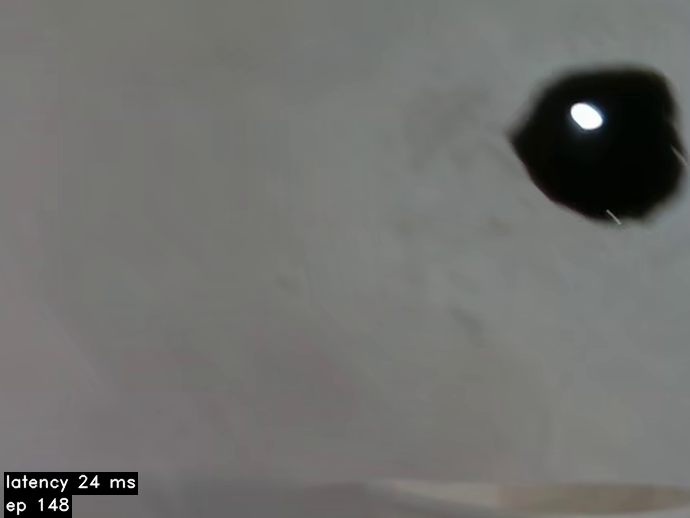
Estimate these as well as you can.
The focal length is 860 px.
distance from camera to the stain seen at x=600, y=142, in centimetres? about 24.9 cm
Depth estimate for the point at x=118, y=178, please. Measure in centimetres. about 24.5 cm
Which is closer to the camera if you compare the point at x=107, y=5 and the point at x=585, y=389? the point at x=585, y=389
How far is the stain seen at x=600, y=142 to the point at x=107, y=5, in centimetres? about 15.1 cm
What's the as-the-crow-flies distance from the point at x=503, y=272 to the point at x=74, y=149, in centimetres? about 12.7 cm
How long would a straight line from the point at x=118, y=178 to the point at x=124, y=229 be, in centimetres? about 1.6 cm
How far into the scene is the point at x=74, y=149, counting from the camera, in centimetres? about 24.7 cm
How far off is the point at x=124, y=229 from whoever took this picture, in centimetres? about 24.0 cm
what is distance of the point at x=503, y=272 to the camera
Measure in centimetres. about 23.7 cm
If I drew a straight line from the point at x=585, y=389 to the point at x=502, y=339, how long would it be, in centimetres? about 2.4 cm
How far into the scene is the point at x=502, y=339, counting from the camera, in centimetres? about 23.1 cm
